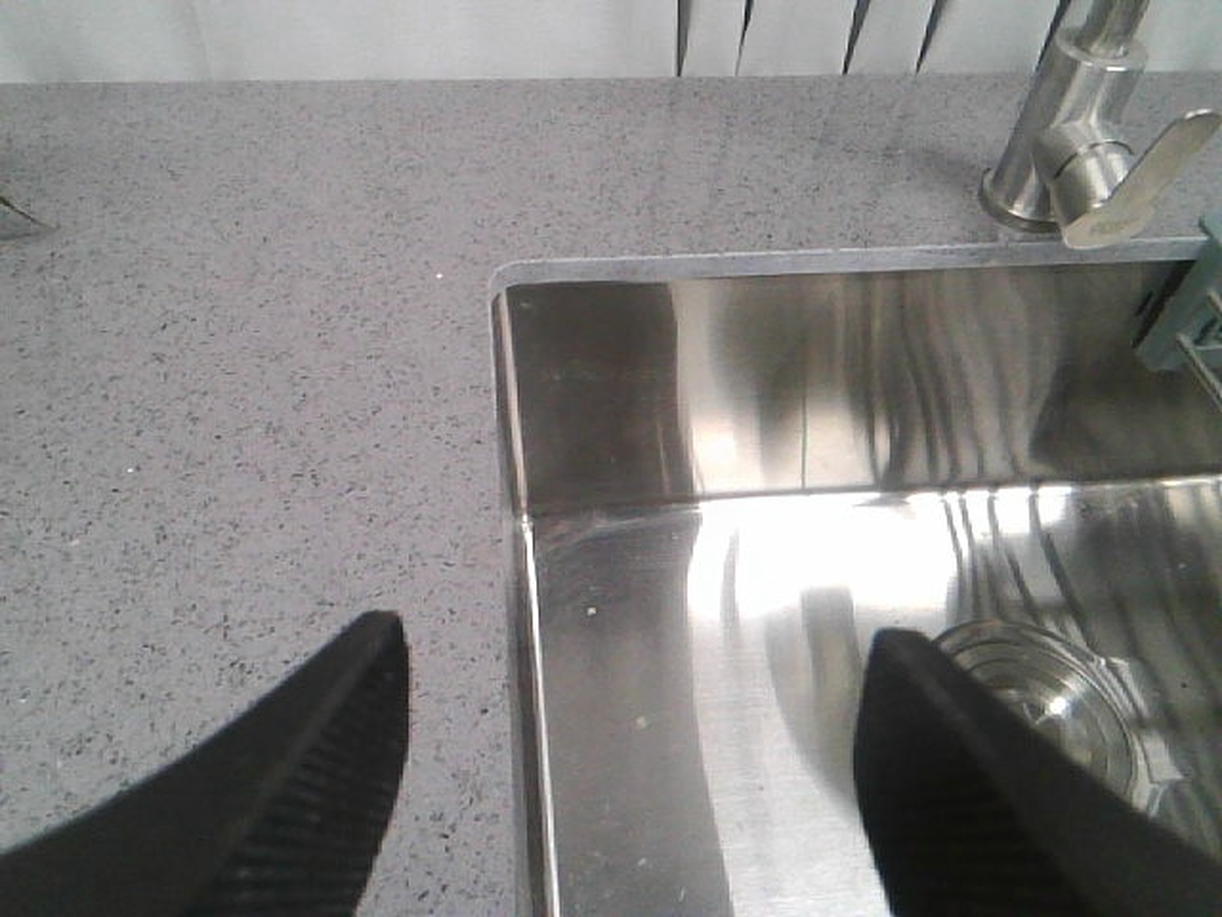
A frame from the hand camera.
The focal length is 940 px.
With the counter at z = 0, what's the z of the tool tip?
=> Approx. 187 millimeters
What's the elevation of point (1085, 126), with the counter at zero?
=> Approx. 61 millimeters
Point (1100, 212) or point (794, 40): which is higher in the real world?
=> Point (1100, 212)
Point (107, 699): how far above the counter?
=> Approx. 0 millimeters
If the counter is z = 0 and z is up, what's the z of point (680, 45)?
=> Approx. 16 millimeters
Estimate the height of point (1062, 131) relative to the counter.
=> Approx. 56 millimeters
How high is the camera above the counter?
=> Approx. 298 millimeters
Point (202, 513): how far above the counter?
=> Approx. 0 millimeters
